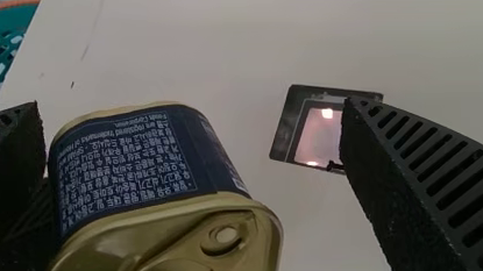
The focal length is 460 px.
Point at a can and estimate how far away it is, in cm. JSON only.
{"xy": [165, 230], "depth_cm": 10.3}
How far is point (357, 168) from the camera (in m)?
0.11
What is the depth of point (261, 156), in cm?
29.6
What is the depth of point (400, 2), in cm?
27.8
